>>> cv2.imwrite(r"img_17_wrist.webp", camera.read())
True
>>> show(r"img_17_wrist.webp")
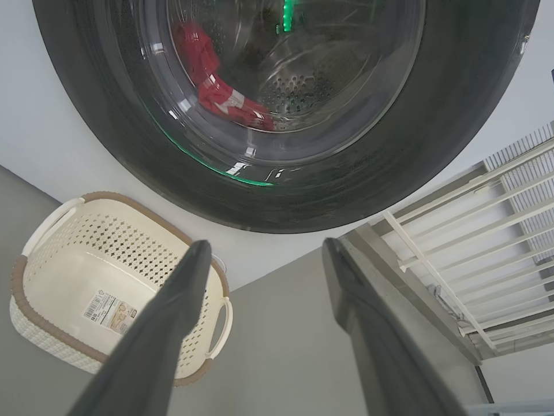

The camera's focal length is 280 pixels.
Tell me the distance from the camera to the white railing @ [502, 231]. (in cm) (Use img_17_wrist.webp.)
144.8cm.
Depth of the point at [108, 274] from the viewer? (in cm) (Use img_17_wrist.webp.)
48.0cm.
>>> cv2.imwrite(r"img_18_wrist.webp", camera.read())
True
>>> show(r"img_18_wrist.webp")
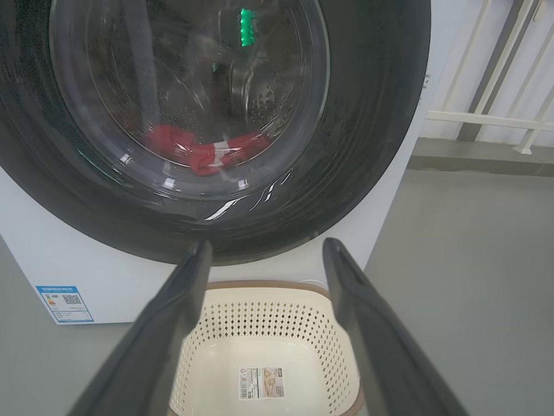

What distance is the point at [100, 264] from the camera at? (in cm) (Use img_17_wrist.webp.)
47.9cm.
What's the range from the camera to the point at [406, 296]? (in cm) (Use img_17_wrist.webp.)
156.6cm.
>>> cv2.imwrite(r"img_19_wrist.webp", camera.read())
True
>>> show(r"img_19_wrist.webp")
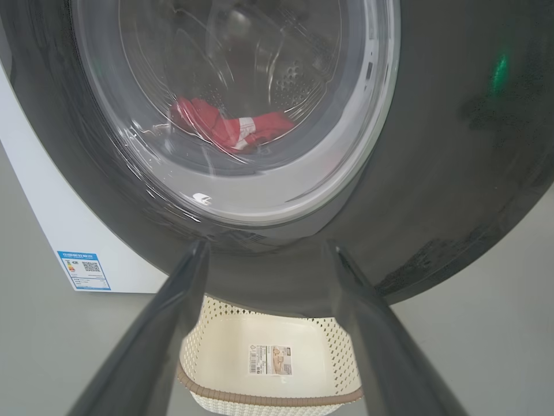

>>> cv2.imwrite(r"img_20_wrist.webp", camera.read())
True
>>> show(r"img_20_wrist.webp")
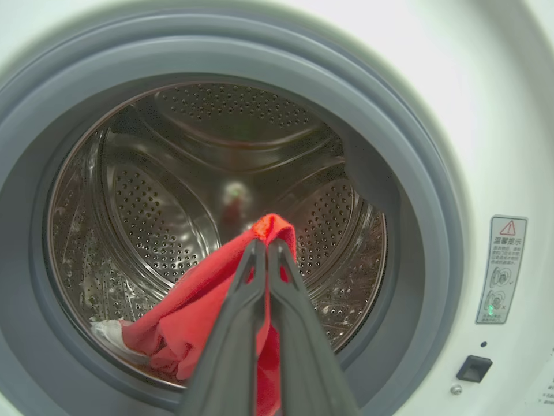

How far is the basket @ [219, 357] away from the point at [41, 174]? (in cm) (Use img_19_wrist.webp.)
40.4cm.
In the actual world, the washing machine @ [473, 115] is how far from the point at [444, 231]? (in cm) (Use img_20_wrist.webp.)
6.2cm.
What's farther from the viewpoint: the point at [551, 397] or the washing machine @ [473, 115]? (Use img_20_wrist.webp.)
The point at [551, 397].
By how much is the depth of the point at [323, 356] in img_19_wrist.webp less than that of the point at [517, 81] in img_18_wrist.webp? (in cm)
62.8cm.
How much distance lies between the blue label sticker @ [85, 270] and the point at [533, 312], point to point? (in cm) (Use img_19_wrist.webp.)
99.2cm.
